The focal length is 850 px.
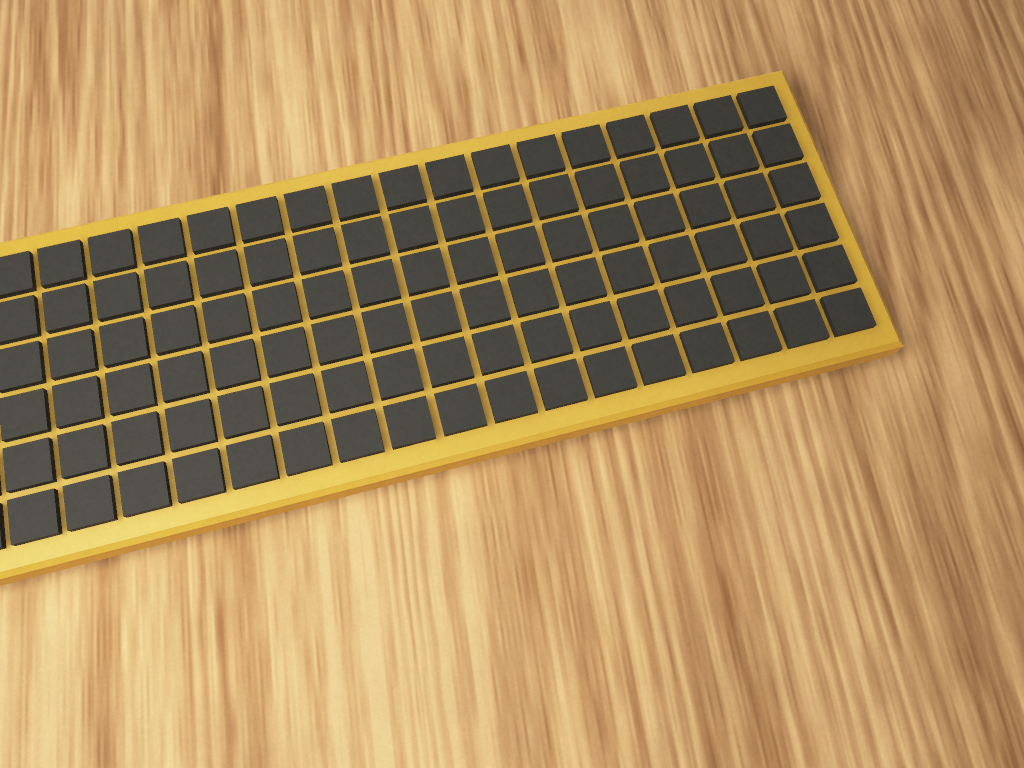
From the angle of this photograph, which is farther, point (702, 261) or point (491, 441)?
point (702, 261)

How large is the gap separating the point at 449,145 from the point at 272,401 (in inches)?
4.95

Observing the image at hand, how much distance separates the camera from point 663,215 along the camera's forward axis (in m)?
0.333

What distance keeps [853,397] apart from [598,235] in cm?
11.7

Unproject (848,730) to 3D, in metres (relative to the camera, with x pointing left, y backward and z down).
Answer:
(-0.116, -0.291, 0.119)

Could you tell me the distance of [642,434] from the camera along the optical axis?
1.059 ft

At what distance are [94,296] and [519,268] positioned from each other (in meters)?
0.162

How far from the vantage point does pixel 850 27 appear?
0.384 metres

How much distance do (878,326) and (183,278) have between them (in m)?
0.265

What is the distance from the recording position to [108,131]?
360 millimetres

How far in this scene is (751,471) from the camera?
1.047 feet

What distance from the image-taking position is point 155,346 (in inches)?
12.30

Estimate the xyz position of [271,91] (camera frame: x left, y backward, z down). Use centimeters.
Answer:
(10.4, -36.8, -12.7)

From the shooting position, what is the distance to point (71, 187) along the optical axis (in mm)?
351

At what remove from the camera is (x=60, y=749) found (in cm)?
28.5

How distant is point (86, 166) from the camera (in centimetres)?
35.5

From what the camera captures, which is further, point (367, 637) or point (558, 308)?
point (558, 308)

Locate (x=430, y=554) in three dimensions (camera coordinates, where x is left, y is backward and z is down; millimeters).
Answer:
(30, -307, 62)

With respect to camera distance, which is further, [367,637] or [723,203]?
[723,203]

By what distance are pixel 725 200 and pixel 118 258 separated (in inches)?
9.35

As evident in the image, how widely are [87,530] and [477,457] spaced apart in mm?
138
